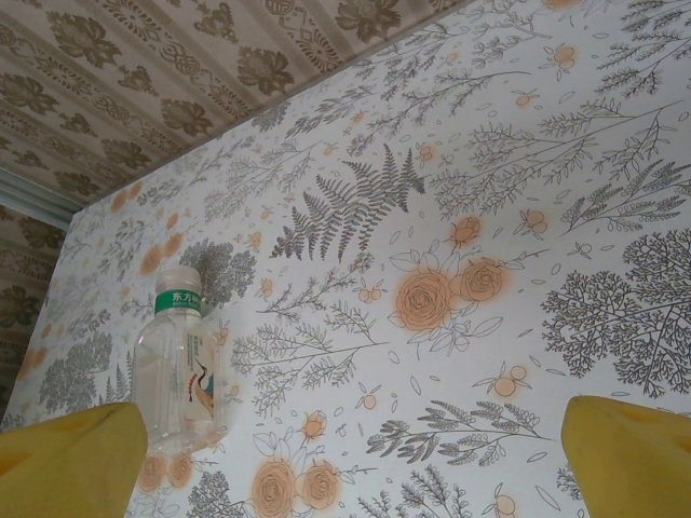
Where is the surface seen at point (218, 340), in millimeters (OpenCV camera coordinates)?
(-120, 76, 389)

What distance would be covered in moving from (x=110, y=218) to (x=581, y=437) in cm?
67.9

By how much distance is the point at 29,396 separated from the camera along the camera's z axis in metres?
0.555

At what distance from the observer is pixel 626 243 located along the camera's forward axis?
0.233 metres

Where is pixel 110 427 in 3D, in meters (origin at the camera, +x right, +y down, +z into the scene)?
(-0.047, 0.033, 0.081)

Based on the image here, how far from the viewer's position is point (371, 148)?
37.4 cm

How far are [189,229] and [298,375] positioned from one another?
254 millimetres

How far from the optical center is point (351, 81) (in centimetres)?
42.7

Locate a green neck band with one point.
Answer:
(179,301)

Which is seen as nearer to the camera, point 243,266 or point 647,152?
point 647,152

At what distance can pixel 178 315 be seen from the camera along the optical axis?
36.3cm

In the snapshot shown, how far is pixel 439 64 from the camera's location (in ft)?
1.206

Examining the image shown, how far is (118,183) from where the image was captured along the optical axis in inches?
27.62

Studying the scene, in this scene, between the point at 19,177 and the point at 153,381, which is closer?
the point at 153,381

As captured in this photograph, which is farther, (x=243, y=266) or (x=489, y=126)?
(x=243, y=266)

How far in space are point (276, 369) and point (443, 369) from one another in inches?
5.48

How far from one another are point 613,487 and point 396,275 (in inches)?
9.21

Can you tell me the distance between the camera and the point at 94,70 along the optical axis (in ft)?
1.622
